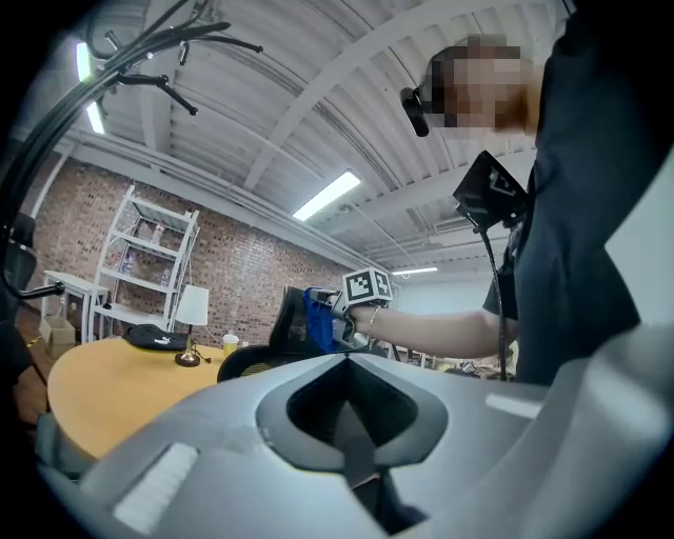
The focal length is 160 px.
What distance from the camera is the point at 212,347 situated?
84.0cm

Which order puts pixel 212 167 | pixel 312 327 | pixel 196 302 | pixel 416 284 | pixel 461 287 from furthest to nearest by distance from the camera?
pixel 416 284, pixel 461 287, pixel 212 167, pixel 196 302, pixel 312 327

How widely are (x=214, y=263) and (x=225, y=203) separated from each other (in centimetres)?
100.5

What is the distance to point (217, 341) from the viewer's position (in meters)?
1.976

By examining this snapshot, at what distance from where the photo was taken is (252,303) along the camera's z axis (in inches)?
96.10

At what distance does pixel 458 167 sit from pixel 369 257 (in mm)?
2733

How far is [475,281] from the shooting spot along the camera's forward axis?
3341 mm

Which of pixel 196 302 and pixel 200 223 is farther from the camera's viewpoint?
pixel 200 223

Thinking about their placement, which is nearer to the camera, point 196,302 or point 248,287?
point 196,302

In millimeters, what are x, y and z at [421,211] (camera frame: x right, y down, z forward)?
(1340, -1024, 2384)

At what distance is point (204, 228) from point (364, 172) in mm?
2524

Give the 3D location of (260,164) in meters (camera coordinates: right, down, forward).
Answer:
(-0.992, -1.336, 1.625)

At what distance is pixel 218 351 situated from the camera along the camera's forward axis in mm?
822

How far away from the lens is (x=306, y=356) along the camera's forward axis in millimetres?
347

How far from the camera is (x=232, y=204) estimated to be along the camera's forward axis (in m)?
2.242

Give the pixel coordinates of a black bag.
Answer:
(153, 338)

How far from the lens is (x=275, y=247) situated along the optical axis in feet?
9.223

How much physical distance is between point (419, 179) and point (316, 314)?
2326 mm
